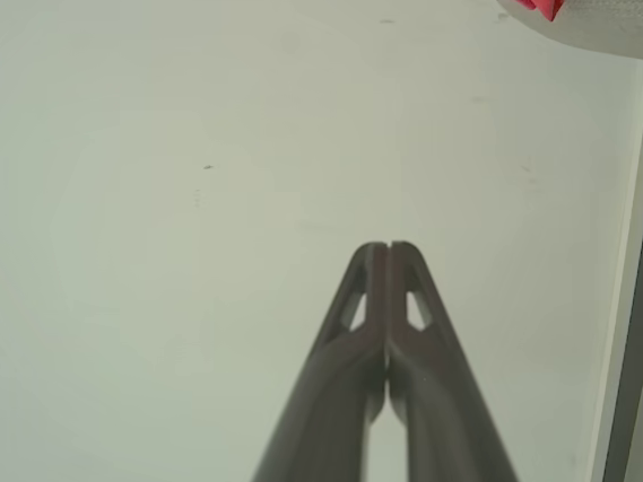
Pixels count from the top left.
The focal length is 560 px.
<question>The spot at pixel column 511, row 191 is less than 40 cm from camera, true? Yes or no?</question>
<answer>no</answer>
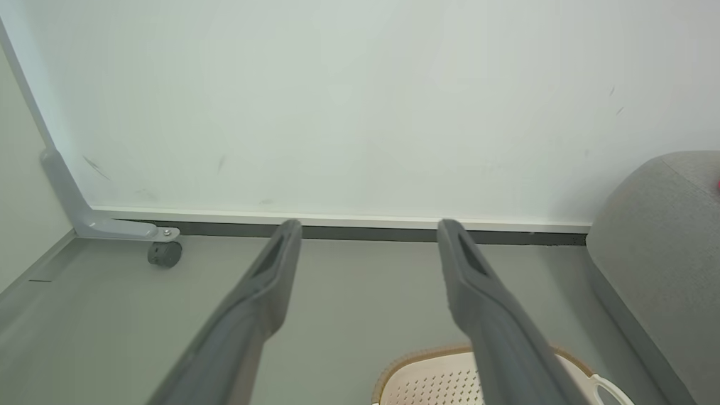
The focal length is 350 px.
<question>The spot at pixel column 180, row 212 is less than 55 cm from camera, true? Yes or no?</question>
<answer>no</answer>
